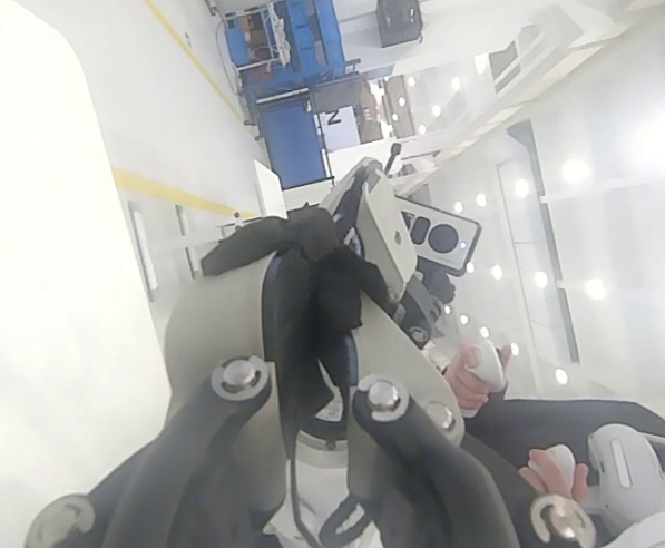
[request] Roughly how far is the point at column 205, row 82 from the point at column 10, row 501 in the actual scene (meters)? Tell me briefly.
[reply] ~4.63 m
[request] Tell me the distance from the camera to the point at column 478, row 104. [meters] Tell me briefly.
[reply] 6.80 m, roughly.
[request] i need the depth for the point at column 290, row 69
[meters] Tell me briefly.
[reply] The depth is 5.65 m.
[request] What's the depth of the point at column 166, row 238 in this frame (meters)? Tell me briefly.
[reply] Roughly 2.69 m.
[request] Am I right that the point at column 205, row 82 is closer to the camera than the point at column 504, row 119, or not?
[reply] Yes
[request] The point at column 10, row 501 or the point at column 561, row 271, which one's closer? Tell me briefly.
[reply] The point at column 10, row 501 sits closer.
